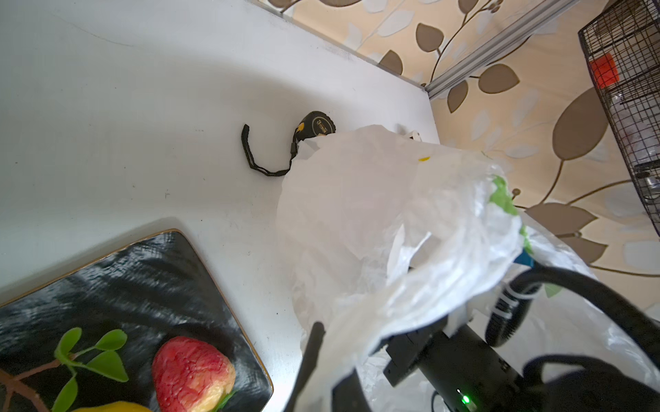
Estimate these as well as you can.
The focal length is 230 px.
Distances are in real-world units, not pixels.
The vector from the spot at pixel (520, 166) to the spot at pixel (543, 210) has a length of 11 cm.
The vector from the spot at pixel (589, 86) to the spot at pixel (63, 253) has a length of 88 cm.
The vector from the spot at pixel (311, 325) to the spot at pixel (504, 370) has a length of 15 cm.
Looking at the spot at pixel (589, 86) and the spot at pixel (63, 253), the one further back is the spot at pixel (589, 86).
